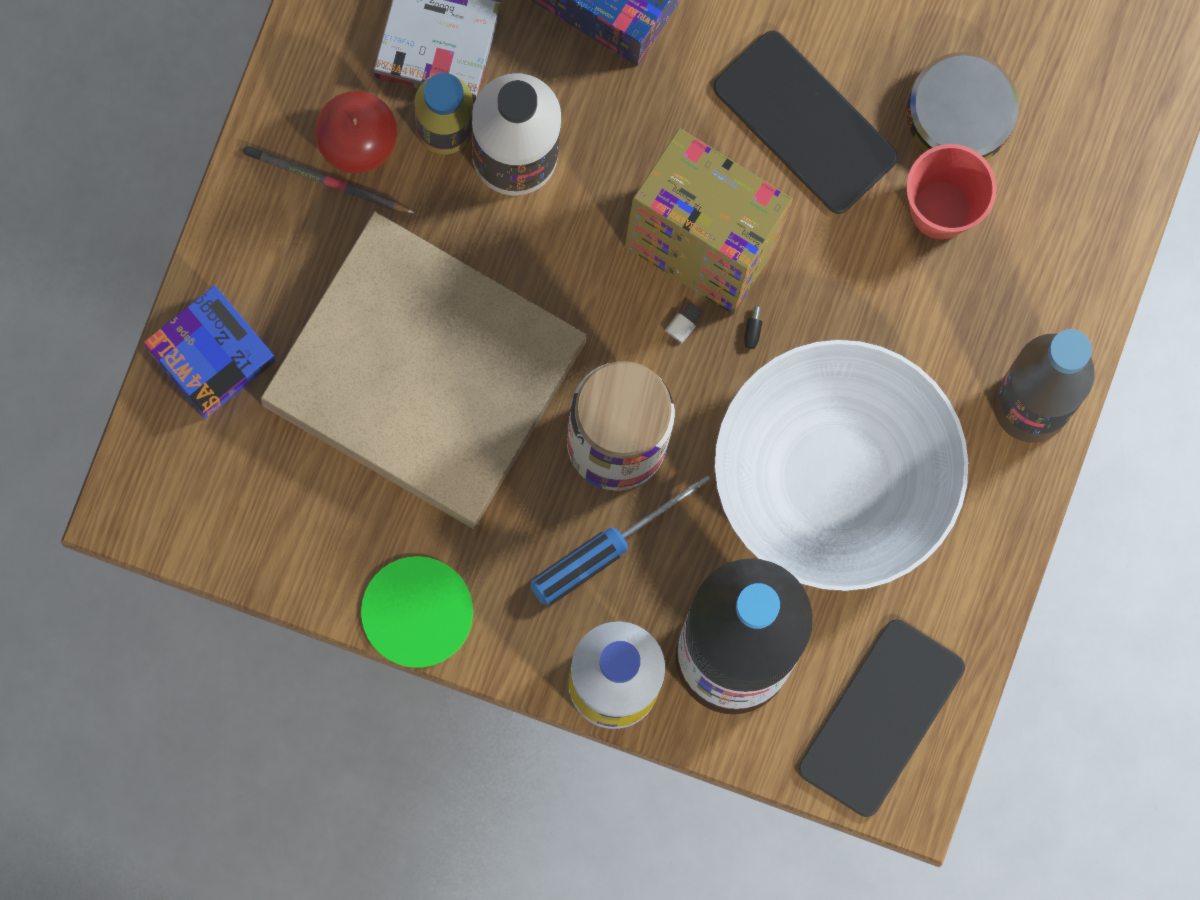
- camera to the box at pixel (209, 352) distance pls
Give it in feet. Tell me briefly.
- The box at pixel (209, 352) sits about 11.4 feet away.
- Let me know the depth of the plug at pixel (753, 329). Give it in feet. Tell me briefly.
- Maybe 11.5 feet.
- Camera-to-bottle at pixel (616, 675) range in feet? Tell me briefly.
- It's 10.9 feet away.
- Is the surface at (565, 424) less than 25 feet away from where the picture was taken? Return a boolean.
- True
